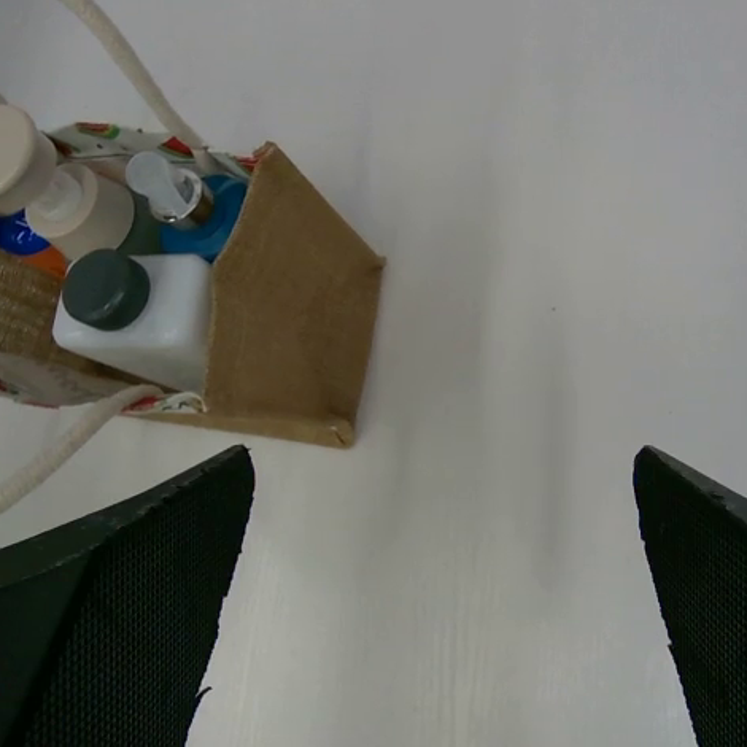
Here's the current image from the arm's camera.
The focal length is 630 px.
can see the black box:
NO
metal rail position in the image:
no metal rail visible
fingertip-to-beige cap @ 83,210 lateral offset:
left 17.7cm
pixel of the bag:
293,302
